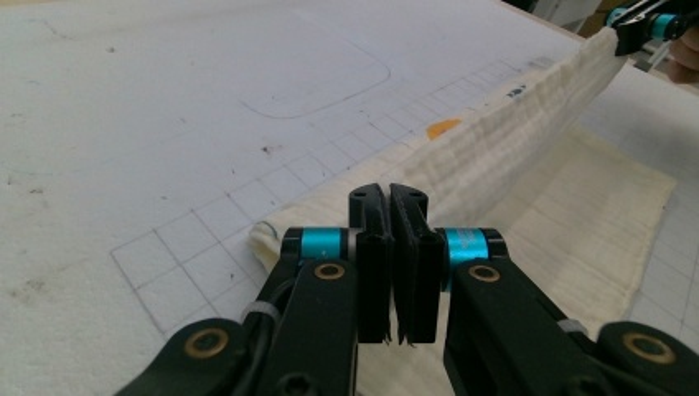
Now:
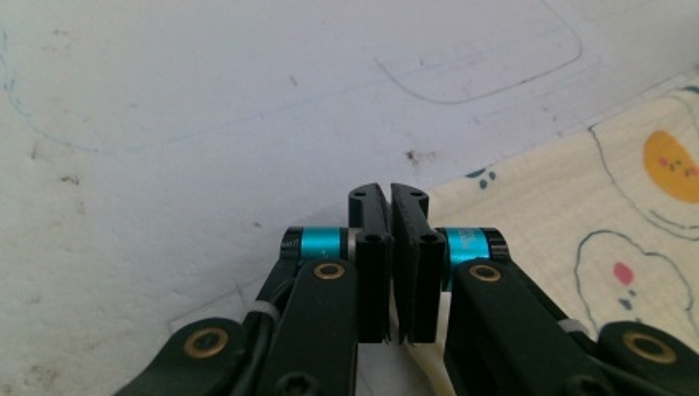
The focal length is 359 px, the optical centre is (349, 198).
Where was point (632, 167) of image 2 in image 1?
[422, 135]
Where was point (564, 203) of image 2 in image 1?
[372, 160]
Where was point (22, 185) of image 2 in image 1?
[4, 198]
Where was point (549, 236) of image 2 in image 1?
[361, 179]
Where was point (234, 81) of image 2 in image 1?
[142, 126]
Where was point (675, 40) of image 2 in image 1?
[458, 60]
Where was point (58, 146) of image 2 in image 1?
[25, 175]
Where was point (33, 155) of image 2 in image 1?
[9, 182]
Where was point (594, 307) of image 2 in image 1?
hidden
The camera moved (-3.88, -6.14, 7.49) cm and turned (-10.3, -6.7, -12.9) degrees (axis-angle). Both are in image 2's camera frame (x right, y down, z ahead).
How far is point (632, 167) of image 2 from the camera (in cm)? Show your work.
Match in image 1: (422, 135)
Lens distortion: small
Corrected for the turn = (422, 135) rotated by (10.3, 6.7, 12.9) degrees = (492, 87)
Shift in x = 492 - 632 = -140 px
Pixels from centre = 492 - 349 = 143 px
Depth = (focal length × move right - pixels from centre × move ahead) / shift = (359 × (-3.88) - 143 × 7.49) / (-140) = (-1392.92 - 1071.07) / (-140) = -2463.99 / (-140) = 17.6 cm
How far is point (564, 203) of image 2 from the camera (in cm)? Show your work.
Match in image 1: (372, 160)
Lens distortion: small
Corrected for the turn = (372, 160) rotated by (10.3, 6.7, 12.9) degrees = (432, 103)
Shift in x = 432 - 564 = -132 px
Pixels from centre = 432 - 349 = 83 px
Depth = (focal length × move right - pixels from centre × move ahead) / shift = (359 × (-3.88) - 83 × 7.49) / (-132) = (-1392.92 - 621.67) / (-132) = -2014.59 / (-132) = 15.3 cm
